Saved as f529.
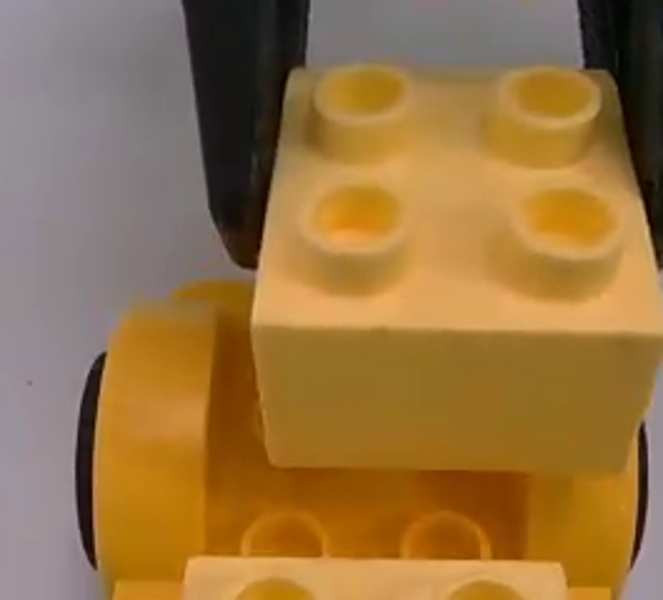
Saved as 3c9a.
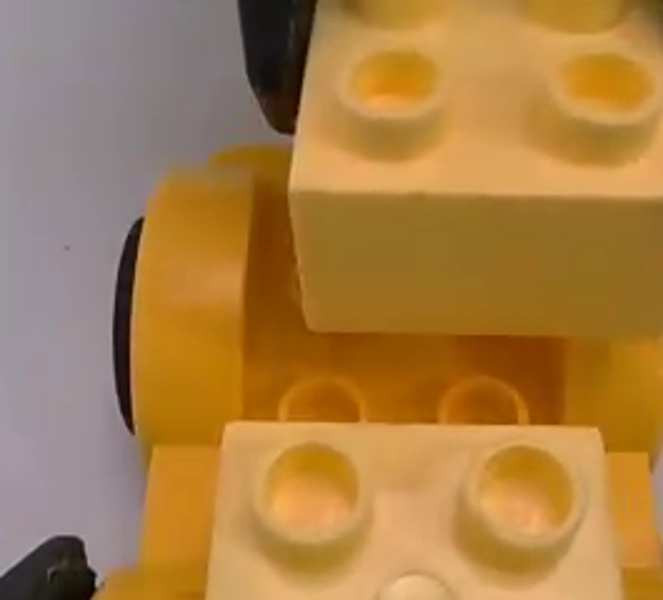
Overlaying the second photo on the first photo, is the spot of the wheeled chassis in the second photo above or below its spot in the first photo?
above

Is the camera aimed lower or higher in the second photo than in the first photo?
lower

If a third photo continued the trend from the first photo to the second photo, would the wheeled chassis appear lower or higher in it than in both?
higher

